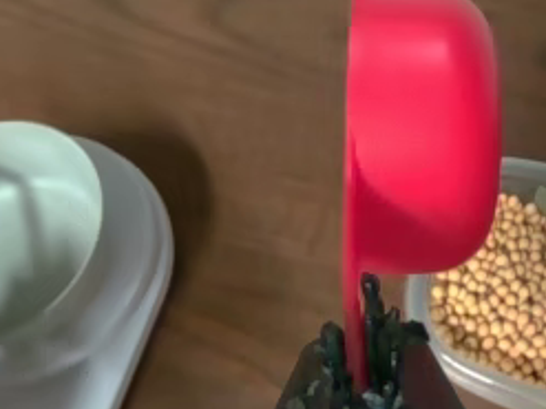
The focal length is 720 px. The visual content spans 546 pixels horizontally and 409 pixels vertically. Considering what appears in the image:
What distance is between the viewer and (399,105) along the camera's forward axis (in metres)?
0.096

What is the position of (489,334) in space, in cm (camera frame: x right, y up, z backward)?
(10.4, -6.2, -33.9)

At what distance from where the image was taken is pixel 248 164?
0.459 metres

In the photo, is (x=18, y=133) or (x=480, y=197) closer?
(x=480, y=197)

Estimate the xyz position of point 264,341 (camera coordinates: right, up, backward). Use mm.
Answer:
(-3, -76, -412)

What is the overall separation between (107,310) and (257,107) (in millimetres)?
165

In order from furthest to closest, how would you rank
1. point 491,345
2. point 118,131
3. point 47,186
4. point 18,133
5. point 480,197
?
point 118,131 → point 47,186 → point 18,133 → point 491,345 → point 480,197

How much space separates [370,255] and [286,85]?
1.264ft

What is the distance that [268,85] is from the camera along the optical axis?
481mm

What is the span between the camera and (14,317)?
40.0cm

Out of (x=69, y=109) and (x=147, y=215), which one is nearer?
(x=147, y=215)

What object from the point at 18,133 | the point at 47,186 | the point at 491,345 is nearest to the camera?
the point at 491,345

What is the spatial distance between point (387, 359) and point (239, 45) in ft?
1.422

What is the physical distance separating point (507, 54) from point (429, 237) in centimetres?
40.3

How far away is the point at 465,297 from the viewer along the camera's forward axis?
347 mm

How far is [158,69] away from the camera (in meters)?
0.499

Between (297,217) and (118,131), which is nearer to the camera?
(297,217)

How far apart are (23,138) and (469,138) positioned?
0.338m

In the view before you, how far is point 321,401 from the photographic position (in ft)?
0.270

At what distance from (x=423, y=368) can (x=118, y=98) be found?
440 mm

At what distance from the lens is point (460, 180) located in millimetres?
98

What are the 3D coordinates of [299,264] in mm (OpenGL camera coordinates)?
(17, -34, -427)

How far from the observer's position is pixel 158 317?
1.397ft
